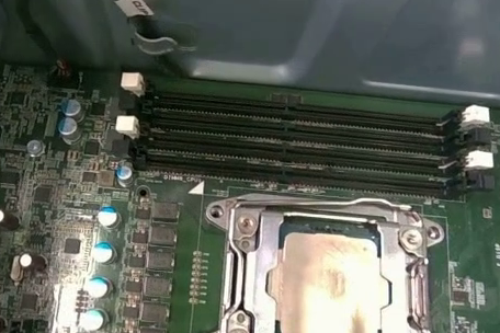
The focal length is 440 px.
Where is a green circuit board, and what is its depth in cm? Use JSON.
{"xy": [489, 267], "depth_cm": 18.4}
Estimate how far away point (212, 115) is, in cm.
19.5
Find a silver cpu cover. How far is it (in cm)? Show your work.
Position in the image: (331, 290)
Endpoints: (223, 287), (428, 296)
Apparent size = sqrt((428 - 223)^2 + (296 - 287)^2) = 205 px
Actual size: about 8.3 cm
Distance from the camera = focal length * actual size / apparent size = 440 * 8.3 / 205 = 17.8 cm
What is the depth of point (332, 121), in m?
0.196
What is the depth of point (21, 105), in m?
0.196
